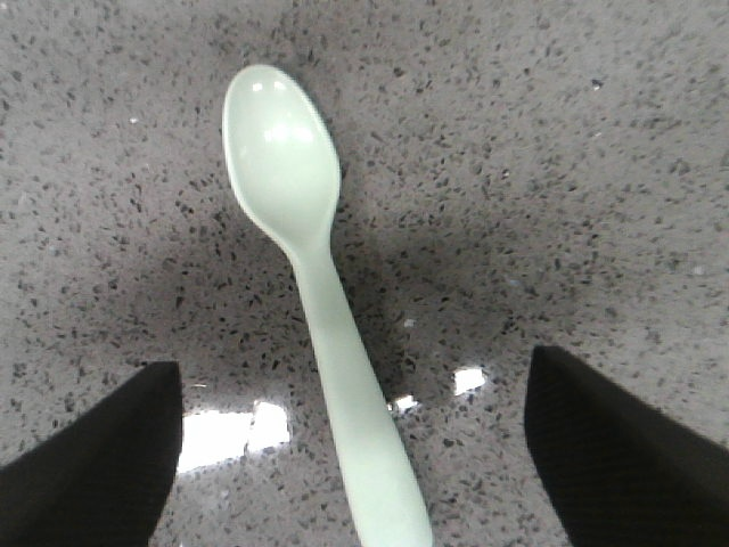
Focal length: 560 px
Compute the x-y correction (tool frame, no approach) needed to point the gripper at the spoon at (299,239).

left: 16 mm, up: 12 mm

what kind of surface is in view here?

Speckled gray stone-look surface

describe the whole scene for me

A pale green spoon lies on a shiny, speckled gray surface, with its bowl toward the top and its handle running off the bottom edge. Dark gripper fingers show at the lower left and lower right, and there are bright light reflections on the surface near the handle.

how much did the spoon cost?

Can't tell the spoon's price from a photo.

